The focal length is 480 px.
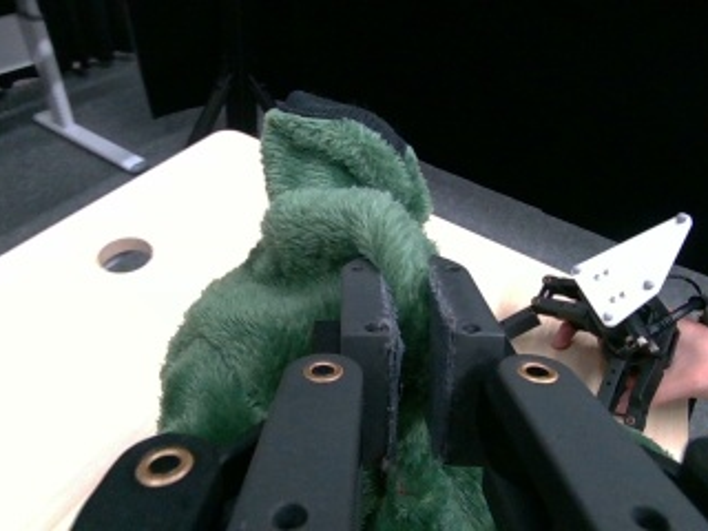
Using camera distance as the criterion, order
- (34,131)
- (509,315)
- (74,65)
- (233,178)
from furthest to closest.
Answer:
1. (74,65)
2. (34,131)
3. (233,178)
4. (509,315)

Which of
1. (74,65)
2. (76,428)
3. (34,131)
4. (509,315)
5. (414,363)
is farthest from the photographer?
(74,65)

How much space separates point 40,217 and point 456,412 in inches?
64.58

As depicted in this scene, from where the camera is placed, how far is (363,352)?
0.079 metres

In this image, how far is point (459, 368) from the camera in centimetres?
7.9

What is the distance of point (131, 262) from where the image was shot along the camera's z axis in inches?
18.67

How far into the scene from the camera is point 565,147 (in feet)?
3.935

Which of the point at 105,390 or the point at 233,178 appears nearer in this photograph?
the point at 105,390

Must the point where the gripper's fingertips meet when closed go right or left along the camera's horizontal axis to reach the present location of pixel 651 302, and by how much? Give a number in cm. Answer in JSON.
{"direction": "right", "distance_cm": 19.9}

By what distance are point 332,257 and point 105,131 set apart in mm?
1989

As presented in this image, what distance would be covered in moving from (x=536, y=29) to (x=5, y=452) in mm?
1202

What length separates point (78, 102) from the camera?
1918 millimetres

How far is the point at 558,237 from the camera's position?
4.797ft

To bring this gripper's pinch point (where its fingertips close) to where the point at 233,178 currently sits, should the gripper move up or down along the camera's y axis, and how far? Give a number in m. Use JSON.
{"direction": "up", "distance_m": 0.111}

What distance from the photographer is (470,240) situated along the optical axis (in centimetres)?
54.5

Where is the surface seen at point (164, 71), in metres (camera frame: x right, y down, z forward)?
(-0.616, -0.630, 1.563)

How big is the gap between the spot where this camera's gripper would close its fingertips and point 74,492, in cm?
31.0

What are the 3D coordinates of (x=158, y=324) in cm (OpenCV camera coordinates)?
(-16.8, 5.0, 41.3)

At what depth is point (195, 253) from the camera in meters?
0.477

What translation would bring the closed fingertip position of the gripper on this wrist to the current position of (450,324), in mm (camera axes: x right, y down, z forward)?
(5, 2, -33)

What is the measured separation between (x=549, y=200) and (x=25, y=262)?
3.982ft

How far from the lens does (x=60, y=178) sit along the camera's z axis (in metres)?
1.554

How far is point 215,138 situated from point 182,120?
57.16 inches

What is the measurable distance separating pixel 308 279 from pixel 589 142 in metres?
1.233

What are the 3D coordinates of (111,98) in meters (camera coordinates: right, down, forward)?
(-0.998, -0.688, 1.978)

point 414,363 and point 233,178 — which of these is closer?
point 414,363

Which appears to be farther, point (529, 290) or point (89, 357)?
point (529, 290)
